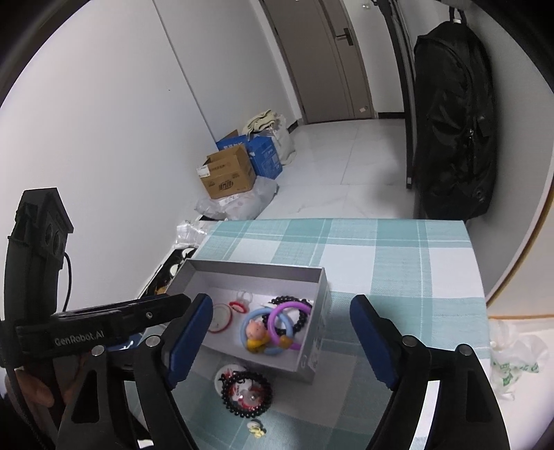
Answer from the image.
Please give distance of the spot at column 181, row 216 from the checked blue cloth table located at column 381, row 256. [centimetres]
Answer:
109.3 centimeters
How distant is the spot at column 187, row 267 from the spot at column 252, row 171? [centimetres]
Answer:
101.6 centimeters
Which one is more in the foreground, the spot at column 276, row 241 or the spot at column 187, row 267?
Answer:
The spot at column 187, row 267
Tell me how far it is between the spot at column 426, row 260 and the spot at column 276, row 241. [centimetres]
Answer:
21.8 centimeters
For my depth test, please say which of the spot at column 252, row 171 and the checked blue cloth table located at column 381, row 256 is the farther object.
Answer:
The spot at column 252, row 171
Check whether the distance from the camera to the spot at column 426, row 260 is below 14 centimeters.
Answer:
No
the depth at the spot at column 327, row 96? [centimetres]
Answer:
195.4 centimeters
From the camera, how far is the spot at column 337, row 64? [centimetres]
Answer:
161.6 centimeters
